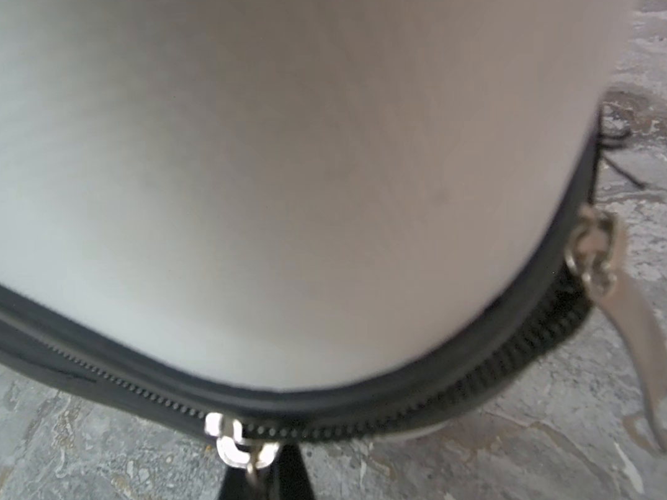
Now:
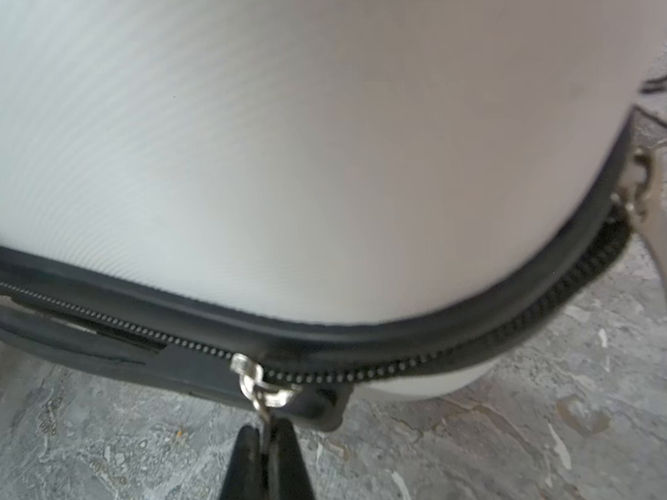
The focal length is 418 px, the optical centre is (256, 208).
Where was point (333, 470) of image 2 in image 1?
[379, 490]
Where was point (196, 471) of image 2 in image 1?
hidden
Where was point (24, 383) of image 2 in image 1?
[38, 392]
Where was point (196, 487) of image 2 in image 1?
out of view
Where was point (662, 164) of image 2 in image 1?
out of view
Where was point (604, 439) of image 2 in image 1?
out of view
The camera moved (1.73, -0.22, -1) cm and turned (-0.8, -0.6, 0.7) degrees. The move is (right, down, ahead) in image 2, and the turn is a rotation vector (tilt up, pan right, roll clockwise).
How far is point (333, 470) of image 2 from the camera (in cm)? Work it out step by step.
In image 1: (379, 490)
Lens distortion: small, but non-square pixels can throw off triangulation
Depth by eye ≈ 15.9 cm
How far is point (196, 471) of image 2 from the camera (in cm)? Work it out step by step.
In image 1: hidden, so can't triangulate
Depth by eye ≈ 17.4 cm
